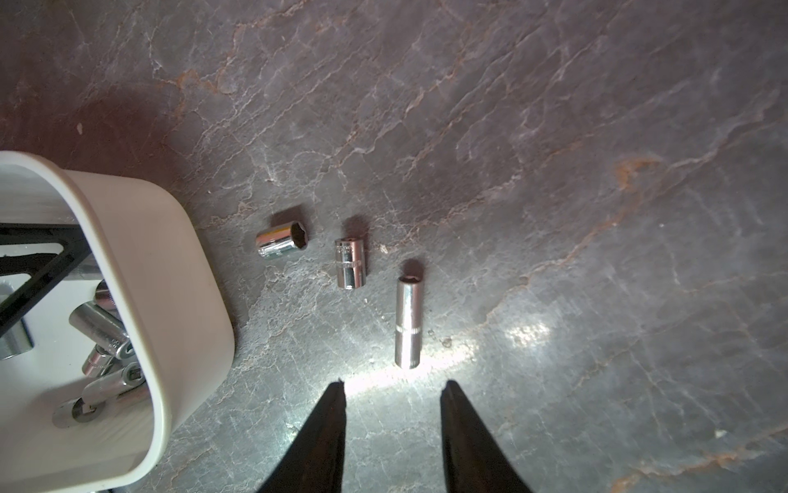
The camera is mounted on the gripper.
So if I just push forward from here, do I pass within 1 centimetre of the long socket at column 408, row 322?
No
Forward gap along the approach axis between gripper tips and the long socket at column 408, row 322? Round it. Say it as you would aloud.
Six centimetres
